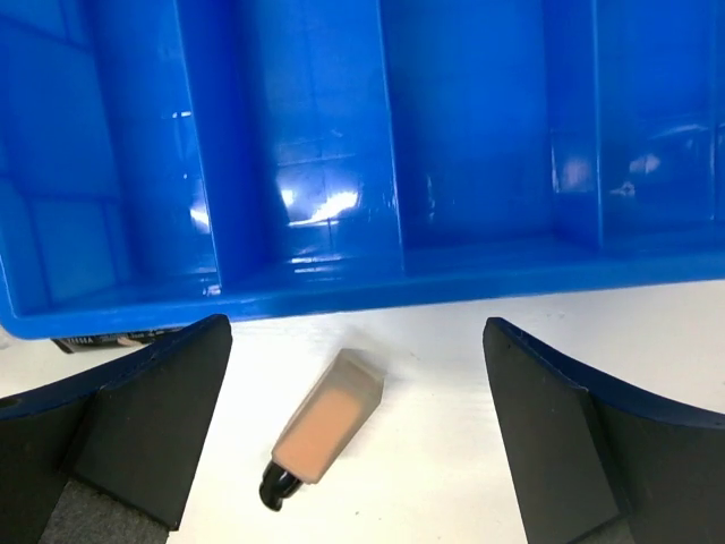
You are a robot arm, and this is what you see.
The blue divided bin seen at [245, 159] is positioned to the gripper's left.
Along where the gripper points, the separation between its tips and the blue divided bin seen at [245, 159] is 4.6 in.
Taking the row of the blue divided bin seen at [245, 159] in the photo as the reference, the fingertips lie below it.
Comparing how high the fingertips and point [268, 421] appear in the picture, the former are higher.
